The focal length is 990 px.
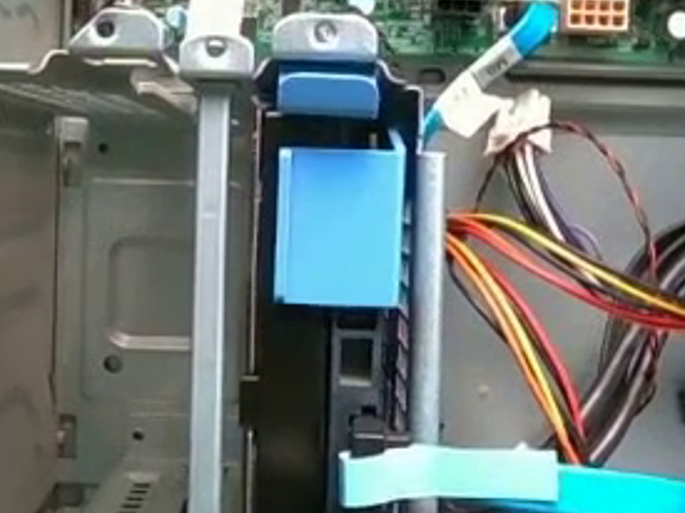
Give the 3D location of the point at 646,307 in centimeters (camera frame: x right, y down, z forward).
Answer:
(7.7, 1.3, 25.4)

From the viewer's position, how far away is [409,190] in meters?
0.174

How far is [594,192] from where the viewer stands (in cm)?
31.9

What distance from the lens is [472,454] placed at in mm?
160

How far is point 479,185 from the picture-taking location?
1.031ft

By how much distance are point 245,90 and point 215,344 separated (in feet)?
0.141

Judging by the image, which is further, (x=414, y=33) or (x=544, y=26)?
(x=414, y=33)

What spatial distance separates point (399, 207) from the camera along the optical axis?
165mm

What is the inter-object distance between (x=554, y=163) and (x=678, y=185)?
4.2 cm

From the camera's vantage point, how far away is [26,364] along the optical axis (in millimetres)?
275

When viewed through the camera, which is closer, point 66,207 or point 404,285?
point 404,285

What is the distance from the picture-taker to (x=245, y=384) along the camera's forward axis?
169mm

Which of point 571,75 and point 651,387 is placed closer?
point 651,387

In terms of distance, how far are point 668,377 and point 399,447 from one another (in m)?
0.189

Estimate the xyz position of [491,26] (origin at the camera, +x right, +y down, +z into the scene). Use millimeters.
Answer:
(46, -71, 300)

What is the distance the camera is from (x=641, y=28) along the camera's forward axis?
301 mm

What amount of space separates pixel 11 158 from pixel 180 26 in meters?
0.068

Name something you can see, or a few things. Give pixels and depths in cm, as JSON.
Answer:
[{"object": "disk", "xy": [335, 220], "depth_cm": 16.3}]
